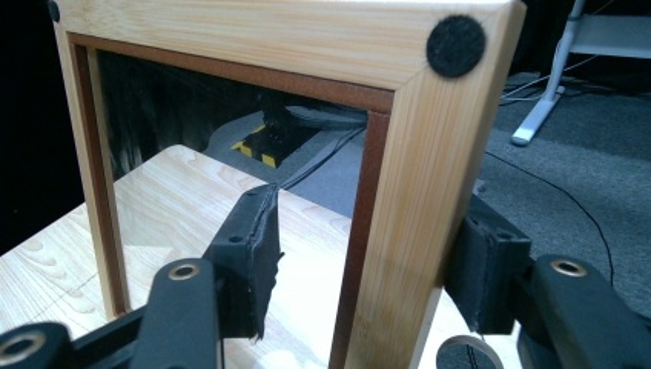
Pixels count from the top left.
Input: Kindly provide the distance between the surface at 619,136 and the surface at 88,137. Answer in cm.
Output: The distance separating the surface at 619,136 and the surface at 88,137 is roughly 174.4 cm.
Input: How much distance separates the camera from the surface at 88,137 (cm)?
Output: The surface at 88,137 appears at a camera distance of 19.0 cm.
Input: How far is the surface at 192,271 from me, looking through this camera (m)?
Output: From the lens, the surface at 192,271 is about 0.067 m away.
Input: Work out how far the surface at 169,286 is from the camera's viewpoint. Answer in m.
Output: Relative to the camera, the surface at 169,286 sits at a depth of 0.062 m.
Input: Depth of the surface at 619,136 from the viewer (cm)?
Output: In camera coordinates, the surface at 619,136 has a depth of 132.5 cm.
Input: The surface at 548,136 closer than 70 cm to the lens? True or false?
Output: false
